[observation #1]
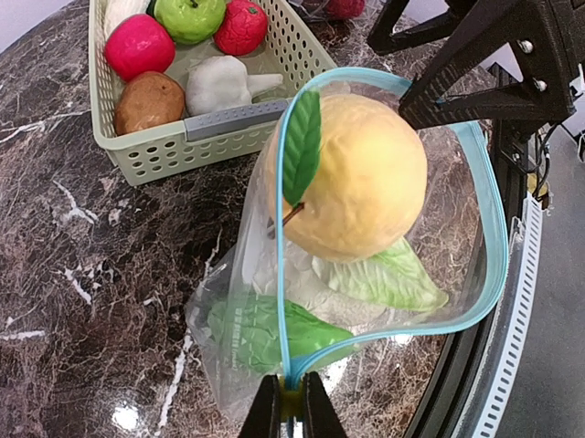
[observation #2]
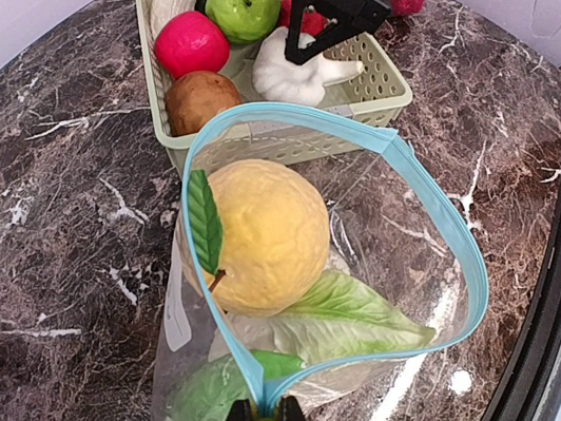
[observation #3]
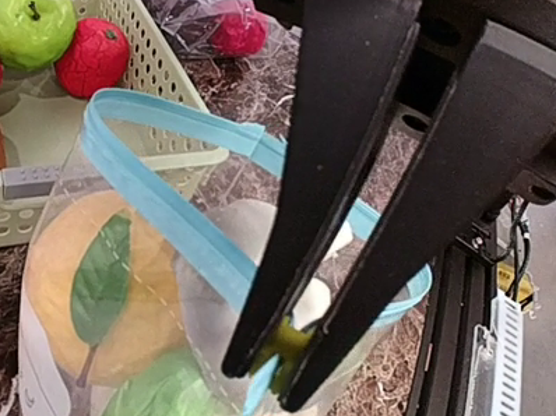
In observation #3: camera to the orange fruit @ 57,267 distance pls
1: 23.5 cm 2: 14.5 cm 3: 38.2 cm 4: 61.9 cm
2

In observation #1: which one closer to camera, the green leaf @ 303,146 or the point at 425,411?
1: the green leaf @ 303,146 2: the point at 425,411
1

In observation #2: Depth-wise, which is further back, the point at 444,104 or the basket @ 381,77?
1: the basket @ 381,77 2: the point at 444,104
2

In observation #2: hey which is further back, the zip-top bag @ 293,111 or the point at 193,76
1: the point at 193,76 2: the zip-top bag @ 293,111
1

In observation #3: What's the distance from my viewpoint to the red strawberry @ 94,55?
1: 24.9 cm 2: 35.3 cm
2

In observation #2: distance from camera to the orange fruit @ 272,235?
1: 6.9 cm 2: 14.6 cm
2

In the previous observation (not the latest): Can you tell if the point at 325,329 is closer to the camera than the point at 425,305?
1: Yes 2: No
1

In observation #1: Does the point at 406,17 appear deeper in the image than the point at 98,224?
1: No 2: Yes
2

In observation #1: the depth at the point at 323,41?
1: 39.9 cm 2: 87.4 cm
1

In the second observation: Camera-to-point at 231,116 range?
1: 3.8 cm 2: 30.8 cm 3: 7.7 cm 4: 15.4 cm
4

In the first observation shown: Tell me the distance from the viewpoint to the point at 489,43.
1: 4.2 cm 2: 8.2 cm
2

